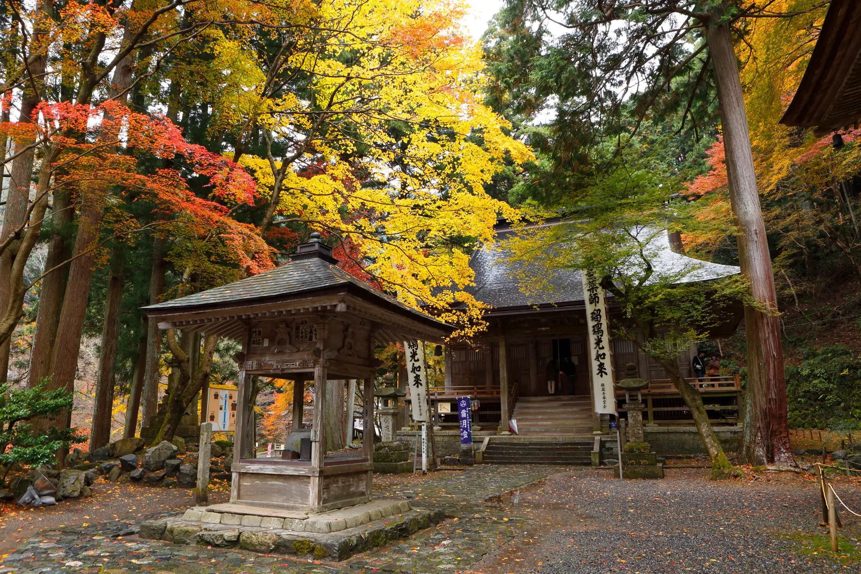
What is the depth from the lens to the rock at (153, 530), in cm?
672.3
